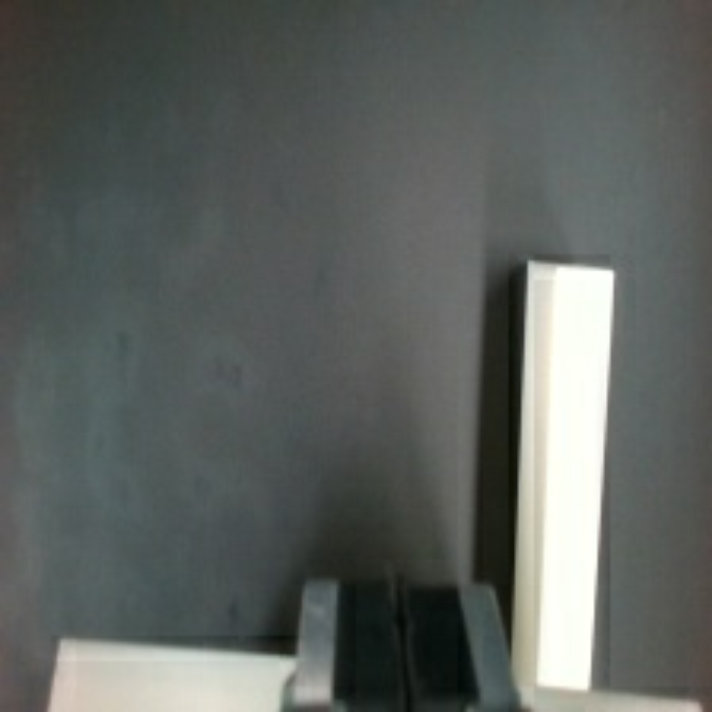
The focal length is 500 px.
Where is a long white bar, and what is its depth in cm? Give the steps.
Location: (567, 478)
Edges: (520, 474), (602, 477)
Apparent span = sqrt((602 - 520)^2 + (477 - 474)^2) = 82 px
Physical span: about 3.2 cm
Distance = focal length * physical span / apparent span = 500 * 3.2 / 82 = 19.5 cm
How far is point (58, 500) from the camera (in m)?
0.214
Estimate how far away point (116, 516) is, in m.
0.215
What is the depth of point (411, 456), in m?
0.216
